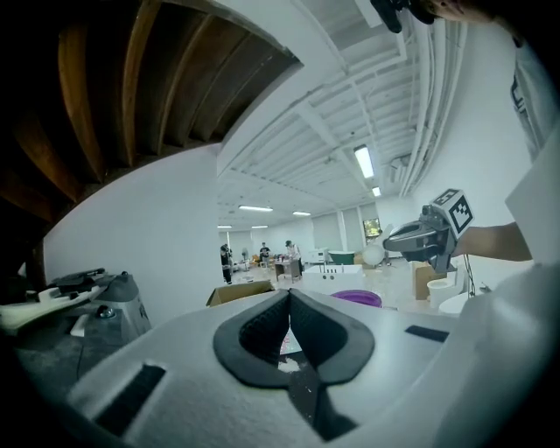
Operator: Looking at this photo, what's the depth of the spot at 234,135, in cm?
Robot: 122.5 cm
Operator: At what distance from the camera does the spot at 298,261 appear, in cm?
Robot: 457.6 cm
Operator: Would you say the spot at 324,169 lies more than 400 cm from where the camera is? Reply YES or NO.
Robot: NO
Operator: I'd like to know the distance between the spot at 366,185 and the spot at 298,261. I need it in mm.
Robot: 3279 mm
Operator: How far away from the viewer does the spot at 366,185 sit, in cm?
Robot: 337.8 cm
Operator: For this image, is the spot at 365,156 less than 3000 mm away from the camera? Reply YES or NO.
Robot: YES
